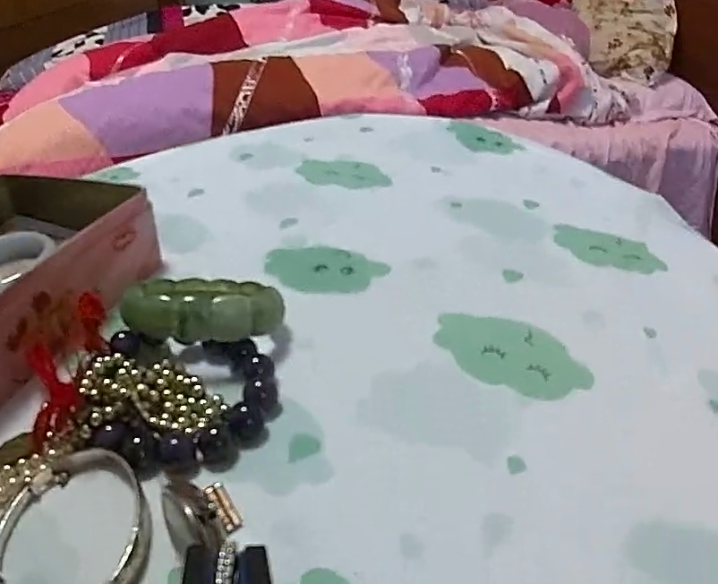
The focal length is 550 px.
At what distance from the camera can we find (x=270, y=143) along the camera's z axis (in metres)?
0.45

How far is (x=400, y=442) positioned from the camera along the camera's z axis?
191 mm

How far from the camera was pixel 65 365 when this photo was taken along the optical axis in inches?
8.94

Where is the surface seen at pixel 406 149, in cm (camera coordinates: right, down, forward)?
(4.1, -11.2, 42.0)

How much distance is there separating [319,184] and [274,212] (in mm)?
46

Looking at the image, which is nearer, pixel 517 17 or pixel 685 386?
pixel 685 386

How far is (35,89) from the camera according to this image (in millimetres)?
970

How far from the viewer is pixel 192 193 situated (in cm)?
38.0

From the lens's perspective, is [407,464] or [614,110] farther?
[614,110]

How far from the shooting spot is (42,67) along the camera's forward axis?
1.49 m

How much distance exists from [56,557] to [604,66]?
5.151 feet

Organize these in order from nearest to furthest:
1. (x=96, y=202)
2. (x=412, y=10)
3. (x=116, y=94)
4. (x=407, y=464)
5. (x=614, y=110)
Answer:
(x=407, y=464) → (x=96, y=202) → (x=116, y=94) → (x=614, y=110) → (x=412, y=10)

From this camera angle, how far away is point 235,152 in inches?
17.04

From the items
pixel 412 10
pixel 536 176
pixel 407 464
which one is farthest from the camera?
pixel 412 10

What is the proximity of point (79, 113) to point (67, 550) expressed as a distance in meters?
0.85

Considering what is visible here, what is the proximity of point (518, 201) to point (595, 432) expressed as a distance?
0.630 feet

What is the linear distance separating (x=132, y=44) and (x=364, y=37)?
1.642ft

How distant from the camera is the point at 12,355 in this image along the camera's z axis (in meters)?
0.21

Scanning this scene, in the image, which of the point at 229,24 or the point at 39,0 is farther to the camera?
the point at 39,0

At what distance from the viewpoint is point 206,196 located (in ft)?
1.22

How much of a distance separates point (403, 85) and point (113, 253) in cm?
86.8

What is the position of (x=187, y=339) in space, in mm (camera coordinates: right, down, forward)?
(-68, 18, 211)

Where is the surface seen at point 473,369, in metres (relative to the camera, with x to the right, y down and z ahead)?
(0.048, 0.030, 0.223)
